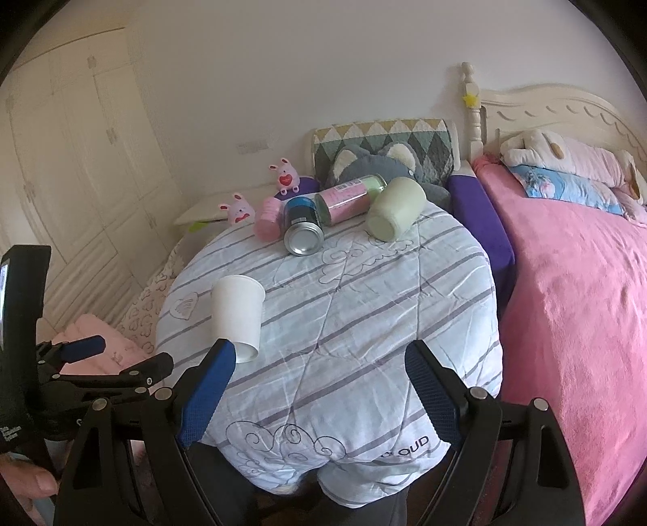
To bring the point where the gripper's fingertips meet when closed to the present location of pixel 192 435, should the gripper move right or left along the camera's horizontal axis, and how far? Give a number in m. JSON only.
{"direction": "left", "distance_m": 0.044}

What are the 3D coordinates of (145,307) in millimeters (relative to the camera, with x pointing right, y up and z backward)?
(-1009, -171, -1193)

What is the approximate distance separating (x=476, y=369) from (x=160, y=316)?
19.21 inches

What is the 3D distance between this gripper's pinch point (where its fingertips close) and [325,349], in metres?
0.140

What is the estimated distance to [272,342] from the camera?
0.948ft

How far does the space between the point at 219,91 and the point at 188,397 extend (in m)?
1.798

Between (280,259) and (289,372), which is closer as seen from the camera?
(289,372)

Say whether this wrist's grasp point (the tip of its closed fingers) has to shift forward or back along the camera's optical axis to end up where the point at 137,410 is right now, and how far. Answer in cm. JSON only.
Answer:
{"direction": "back", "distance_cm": 6.7}

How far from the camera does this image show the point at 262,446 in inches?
8.08

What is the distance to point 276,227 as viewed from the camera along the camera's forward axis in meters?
0.456

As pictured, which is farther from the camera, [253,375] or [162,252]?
[162,252]

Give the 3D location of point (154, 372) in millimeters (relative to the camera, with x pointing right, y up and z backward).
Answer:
(-111, -64, -134)

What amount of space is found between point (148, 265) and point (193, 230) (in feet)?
2.488

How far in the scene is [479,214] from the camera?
0.624 meters

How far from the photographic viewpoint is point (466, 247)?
1.093 feet

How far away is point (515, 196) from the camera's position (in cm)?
67.2

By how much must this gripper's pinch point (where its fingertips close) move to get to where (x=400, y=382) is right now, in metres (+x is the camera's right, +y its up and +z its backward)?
(0.075, -0.062, -0.083)

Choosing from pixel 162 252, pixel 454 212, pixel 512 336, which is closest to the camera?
pixel 512 336

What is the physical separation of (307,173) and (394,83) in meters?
0.668

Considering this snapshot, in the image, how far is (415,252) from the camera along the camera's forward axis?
0.354 meters

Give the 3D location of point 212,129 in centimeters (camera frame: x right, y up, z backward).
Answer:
(-74.5, 104.0, -141.8)

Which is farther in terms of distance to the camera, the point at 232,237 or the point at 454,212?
the point at 454,212

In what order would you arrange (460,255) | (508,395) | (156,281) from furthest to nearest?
(156,281)
(508,395)
(460,255)

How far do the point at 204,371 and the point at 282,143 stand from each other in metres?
1.541

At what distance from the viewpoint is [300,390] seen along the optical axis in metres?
0.231

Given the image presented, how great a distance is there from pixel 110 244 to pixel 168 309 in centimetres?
165.1

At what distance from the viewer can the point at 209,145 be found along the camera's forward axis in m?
1.516
